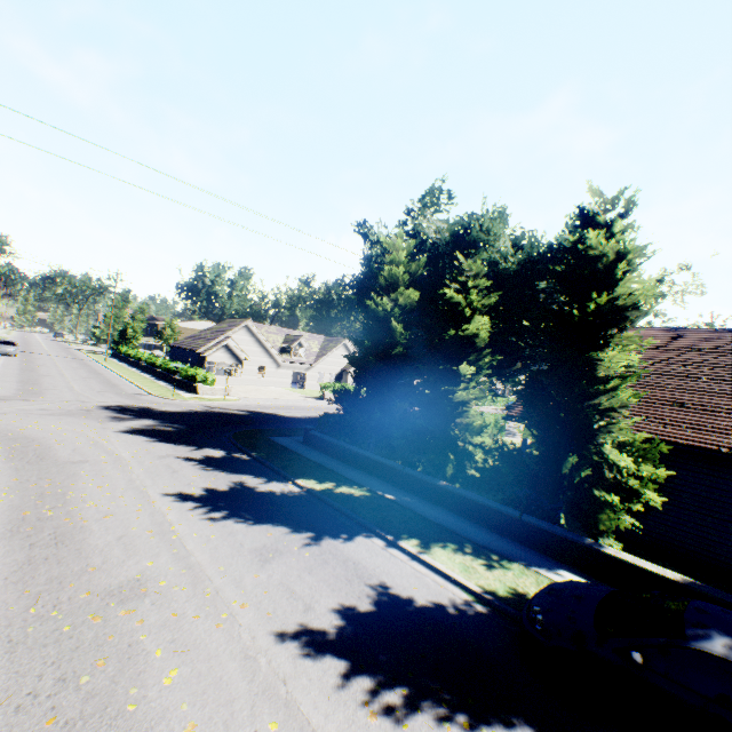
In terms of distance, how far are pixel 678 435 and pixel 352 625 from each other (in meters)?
11.4

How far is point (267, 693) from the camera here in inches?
192

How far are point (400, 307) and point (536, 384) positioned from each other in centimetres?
699

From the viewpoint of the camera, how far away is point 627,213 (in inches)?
427

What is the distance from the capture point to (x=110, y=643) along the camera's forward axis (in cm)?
533

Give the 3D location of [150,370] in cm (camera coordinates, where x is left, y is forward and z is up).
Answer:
(2437, 4138, -45)

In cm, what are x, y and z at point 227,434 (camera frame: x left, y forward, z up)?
(707, 1861, -346)

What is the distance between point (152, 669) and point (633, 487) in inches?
440

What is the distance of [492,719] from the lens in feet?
16.3

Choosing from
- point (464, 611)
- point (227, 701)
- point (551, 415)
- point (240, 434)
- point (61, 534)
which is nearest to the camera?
point (227, 701)

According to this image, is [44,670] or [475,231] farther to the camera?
[475,231]

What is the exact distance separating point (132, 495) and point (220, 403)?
18.4 m

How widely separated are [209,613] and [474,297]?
12.0m

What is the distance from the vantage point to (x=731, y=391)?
12.0 metres

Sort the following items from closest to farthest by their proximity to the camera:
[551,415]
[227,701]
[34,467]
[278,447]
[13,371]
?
[227,701] < [551,415] < [34,467] < [278,447] < [13,371]

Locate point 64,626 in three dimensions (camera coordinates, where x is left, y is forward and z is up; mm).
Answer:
(4548, 5523, -3927)

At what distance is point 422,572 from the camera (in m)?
8.40

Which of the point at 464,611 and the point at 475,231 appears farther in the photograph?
the point at 475,231

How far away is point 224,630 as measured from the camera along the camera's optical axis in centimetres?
586

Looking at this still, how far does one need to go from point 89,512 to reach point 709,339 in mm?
21456

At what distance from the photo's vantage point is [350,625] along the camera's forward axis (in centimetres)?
638

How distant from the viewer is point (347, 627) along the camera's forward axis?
6.31 metres

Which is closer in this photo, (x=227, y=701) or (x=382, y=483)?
(x=227, y=701)
